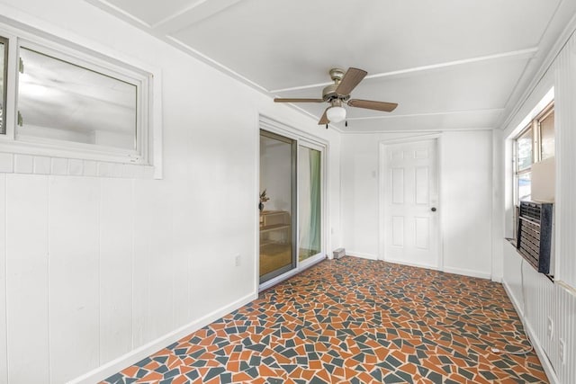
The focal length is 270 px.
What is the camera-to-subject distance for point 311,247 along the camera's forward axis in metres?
4.48

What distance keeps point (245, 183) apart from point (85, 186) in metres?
1.45

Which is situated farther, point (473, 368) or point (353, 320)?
point (353, 320)

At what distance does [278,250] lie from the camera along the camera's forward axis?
3715mm

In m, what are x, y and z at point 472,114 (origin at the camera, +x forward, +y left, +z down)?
(3.39, -2.33, -0.98)

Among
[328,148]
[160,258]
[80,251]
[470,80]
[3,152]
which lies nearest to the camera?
[3,152]

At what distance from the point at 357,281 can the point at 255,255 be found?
5.08ft

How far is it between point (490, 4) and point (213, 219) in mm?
2453

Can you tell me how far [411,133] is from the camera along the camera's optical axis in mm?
4426

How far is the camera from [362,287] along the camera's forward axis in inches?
135

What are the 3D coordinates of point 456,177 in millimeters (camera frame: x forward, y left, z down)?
(4090, -2570, -219)

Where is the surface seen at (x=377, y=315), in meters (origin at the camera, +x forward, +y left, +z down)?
(2.68, -0.89, 1.23)

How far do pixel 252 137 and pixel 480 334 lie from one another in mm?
2837

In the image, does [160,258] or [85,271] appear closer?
[85,271]

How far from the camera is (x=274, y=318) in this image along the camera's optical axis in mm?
2609

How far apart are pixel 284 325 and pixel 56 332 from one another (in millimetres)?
1655

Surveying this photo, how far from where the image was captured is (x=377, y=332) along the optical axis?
2361 mm

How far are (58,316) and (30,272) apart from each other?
0.30 meters

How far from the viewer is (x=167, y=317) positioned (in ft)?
6.93

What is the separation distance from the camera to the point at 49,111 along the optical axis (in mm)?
1554

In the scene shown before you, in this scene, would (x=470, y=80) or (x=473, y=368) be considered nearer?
(x=473, y=368)

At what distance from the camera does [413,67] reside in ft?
7.53

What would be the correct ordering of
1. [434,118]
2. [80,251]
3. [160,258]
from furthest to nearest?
[434,118] → [160,258] → [80,251]
